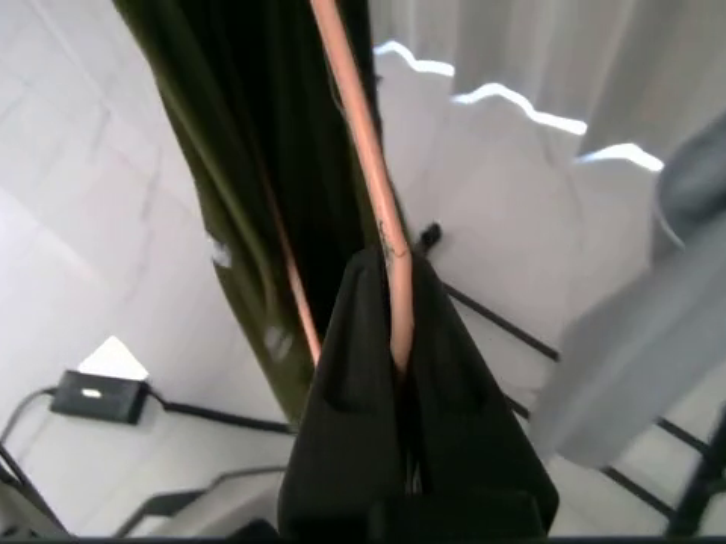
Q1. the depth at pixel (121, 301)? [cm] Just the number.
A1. 125.6

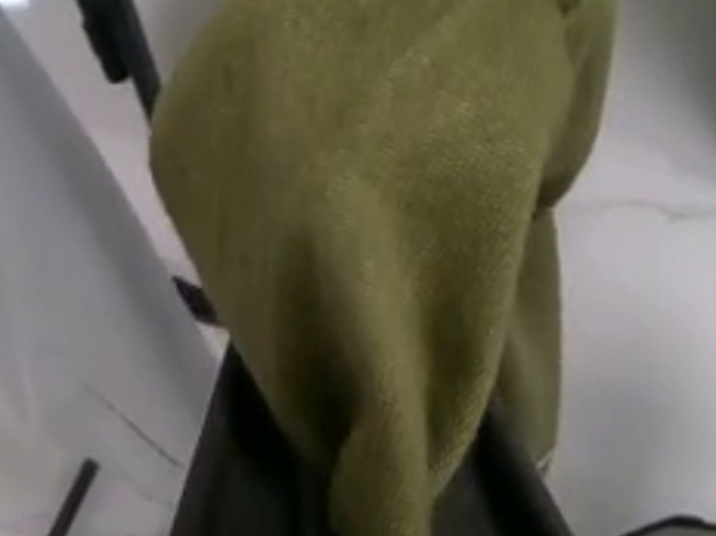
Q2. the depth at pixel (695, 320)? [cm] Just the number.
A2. 121.7

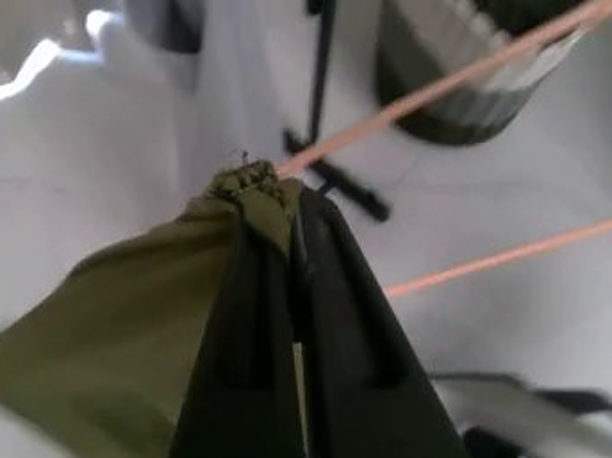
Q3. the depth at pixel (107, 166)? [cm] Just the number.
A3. 125.6

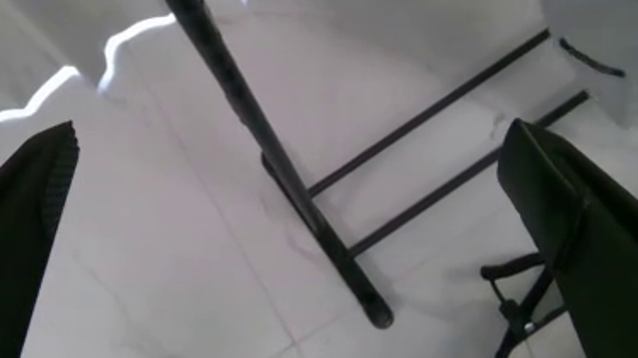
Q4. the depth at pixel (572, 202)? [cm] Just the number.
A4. 19.5

